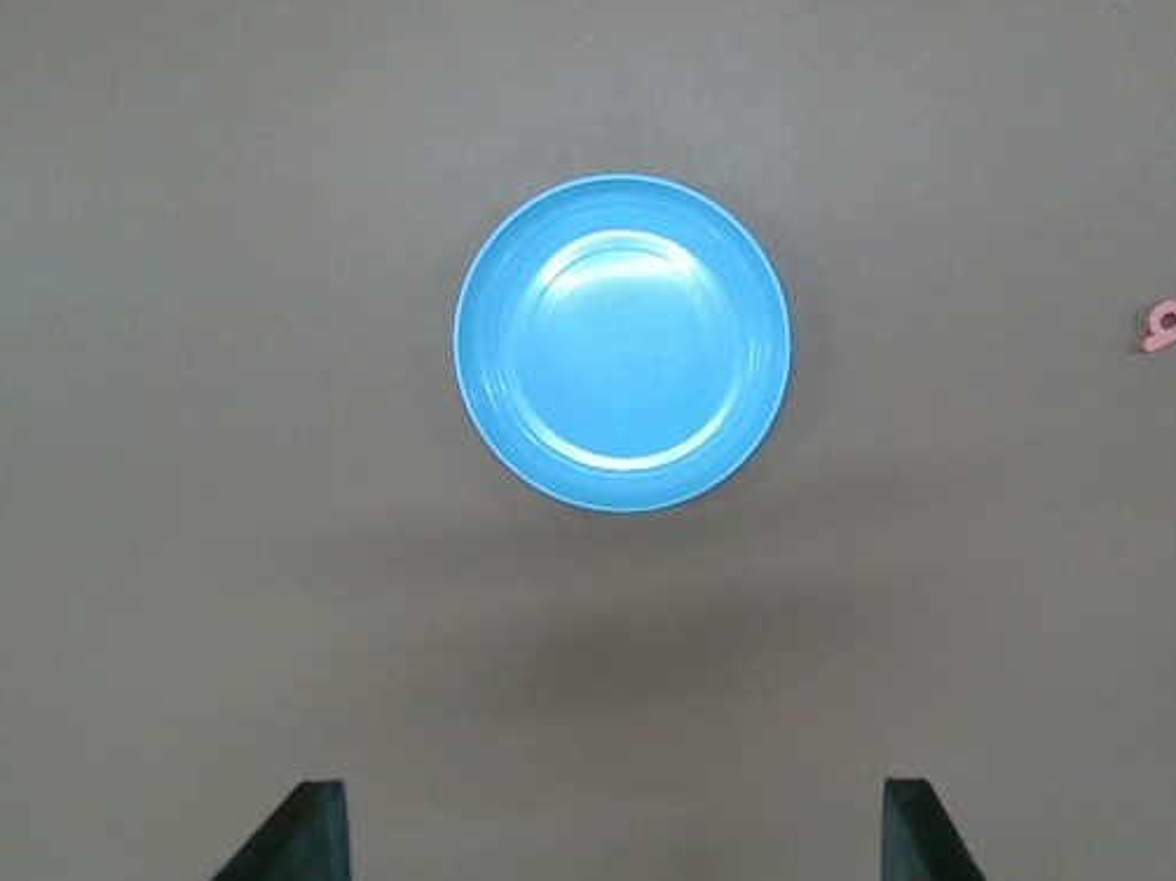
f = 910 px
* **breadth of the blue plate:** 197 mm
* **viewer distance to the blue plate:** 547 mm
